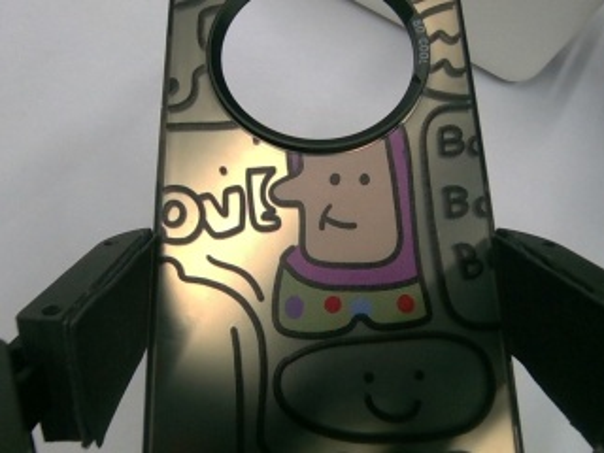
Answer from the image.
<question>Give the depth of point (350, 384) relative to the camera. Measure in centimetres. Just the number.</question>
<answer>8</answer>
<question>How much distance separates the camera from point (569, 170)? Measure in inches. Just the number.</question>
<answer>10</answer>
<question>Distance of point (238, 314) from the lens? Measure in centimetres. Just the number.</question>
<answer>8</answer>
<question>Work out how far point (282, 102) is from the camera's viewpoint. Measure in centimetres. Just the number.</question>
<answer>24</answer>
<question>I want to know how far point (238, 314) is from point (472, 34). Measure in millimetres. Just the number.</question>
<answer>263</answer>
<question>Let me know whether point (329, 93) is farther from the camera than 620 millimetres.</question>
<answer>No.</answer>
